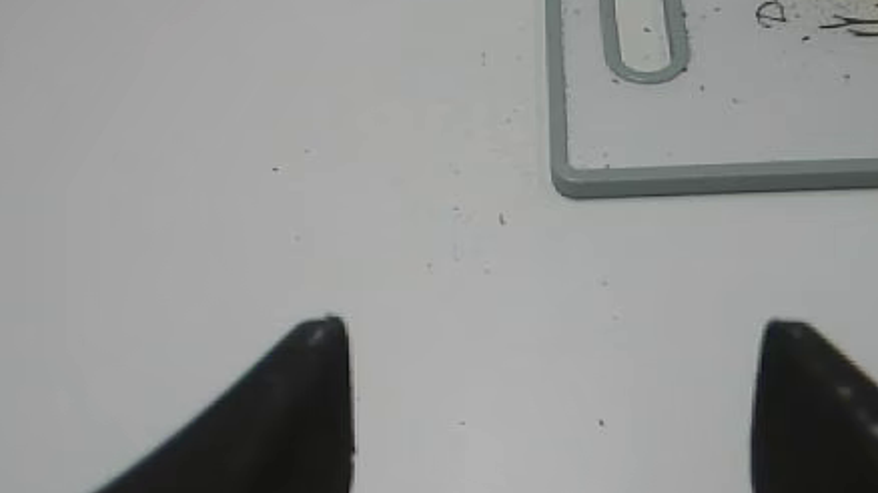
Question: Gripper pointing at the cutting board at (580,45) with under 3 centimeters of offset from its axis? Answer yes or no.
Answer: no

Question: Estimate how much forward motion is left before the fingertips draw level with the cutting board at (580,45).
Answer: 35.3 centimeters

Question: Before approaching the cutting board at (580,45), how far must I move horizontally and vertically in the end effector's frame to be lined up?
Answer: 1.7 centimeters to the right, 5.2 centimeters down

